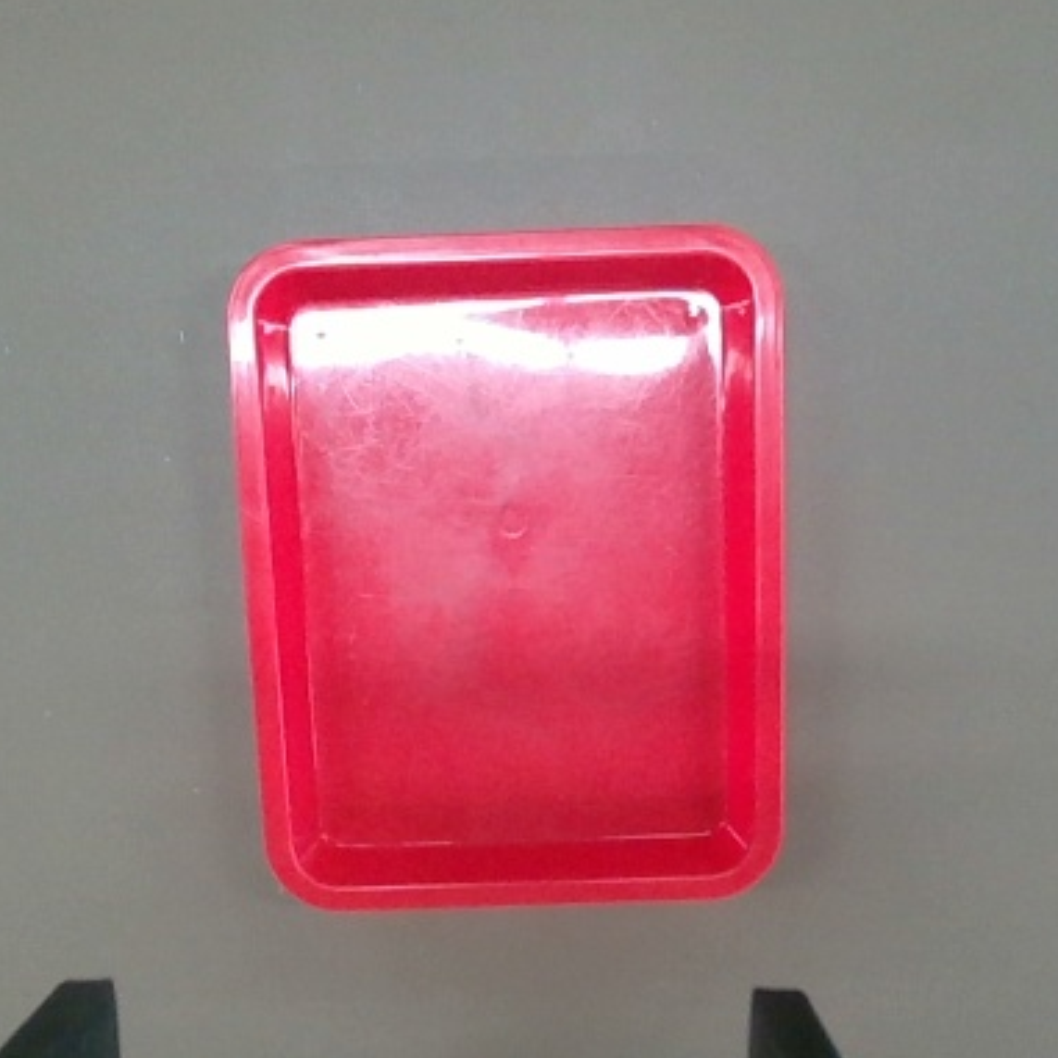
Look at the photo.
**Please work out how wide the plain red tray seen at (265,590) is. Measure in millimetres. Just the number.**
267

